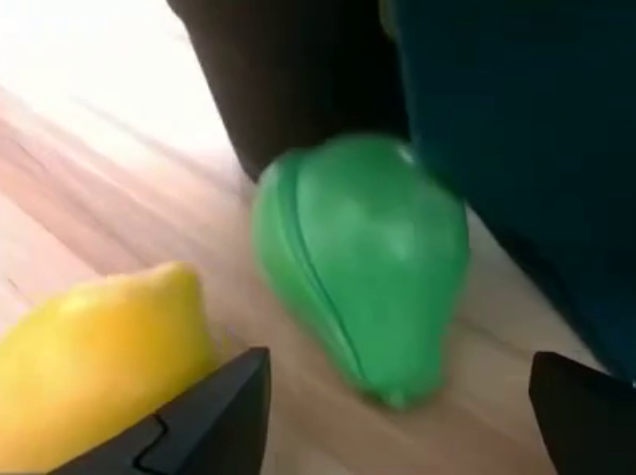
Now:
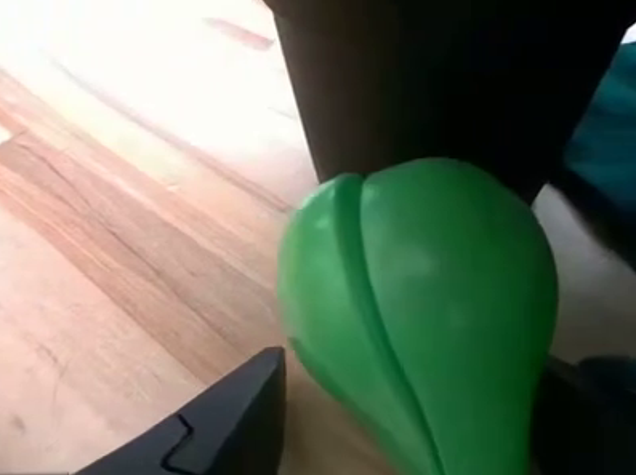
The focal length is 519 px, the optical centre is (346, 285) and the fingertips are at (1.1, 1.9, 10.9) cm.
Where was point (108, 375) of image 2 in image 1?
[60, 298]
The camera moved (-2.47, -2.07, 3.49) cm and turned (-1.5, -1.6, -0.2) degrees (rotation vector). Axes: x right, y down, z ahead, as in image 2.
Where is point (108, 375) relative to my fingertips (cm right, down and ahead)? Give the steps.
Same point in image 1: (60, 298)
Lens distortion: small
Without the rotation = (60, 298) rotated by (1.5, 1.6, 0.2) degrees = (79, 283)
Disparity in y = 283 - 375 = -92 px
Pixels from centre = 283 - 285 = -2 px
Depth = (focal length * move down - pixels from centre * move ahead) / disparity = (519 * (-2.07) - (-2) * 3.49) / (-92) = (-1074.33 - (-6.98)) / (-92) = -1067.35 / (-92) = 11.6 cm
Right of the camera = (x - centre x) * depth / focal length = (108 - 346) * 11.6 / 519 = -5.3 cm
Down from the camera = (y - centre y) * depth / focal length = (375 - 285) * 11.6 / 519 = 2.0 cm
Offset = (right, down, depth) - fingertips = (-5.3, 2.0, 11.6) - (1.1, 1.9, 10.9) = (-6.4, 0.1, 0.7) cm
Between the fingers? no
